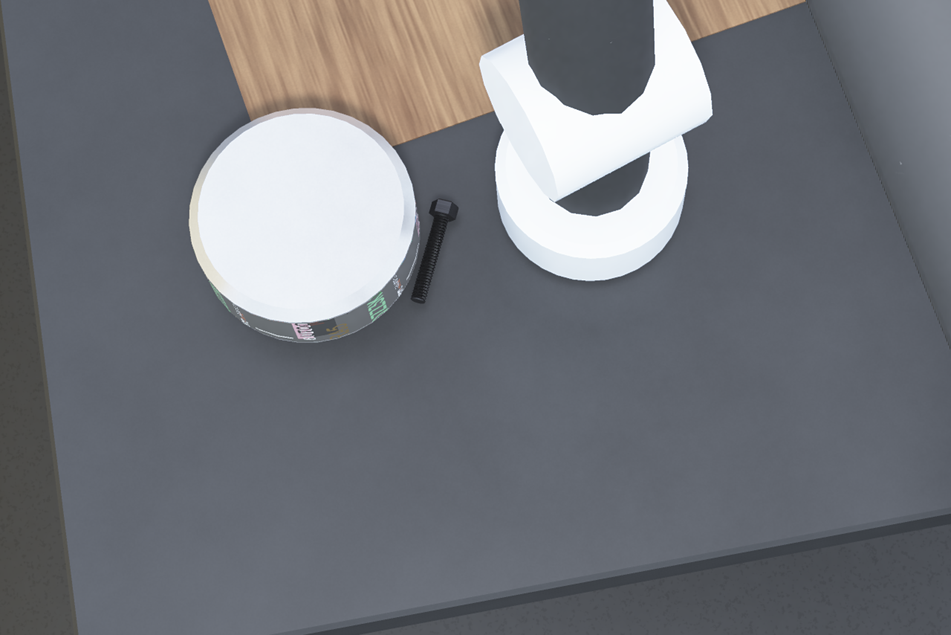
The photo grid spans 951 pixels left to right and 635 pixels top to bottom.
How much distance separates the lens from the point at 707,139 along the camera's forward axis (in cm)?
78.3

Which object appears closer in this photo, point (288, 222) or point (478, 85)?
point (288, 222)

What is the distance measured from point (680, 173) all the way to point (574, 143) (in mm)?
100

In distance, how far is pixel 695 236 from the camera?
30.40 inches

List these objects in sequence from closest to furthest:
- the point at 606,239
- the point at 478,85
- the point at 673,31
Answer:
the point at 673,31 < the point at 606,239 < the point at 478,85

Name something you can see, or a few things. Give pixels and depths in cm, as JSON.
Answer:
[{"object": "can", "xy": [305, 224], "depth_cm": 74.2}]

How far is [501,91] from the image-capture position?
2.200 ft

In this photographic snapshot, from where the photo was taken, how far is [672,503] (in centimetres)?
74.3

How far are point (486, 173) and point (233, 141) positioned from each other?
10.0 cm

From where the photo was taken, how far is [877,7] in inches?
14.07

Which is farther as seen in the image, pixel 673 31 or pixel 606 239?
pixel 606 239

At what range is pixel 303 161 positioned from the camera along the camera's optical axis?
0.749 meters

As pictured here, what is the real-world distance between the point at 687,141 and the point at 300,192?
6.09 inches

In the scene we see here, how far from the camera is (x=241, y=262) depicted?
738mm

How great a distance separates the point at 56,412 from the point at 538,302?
189 millimetres

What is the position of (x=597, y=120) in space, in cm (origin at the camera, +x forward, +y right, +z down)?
(65.3, 4.0, -6.4)

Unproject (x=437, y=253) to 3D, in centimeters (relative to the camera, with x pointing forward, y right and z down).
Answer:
(76.9, -1.4, -2.4)

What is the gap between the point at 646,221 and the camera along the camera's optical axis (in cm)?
73.8
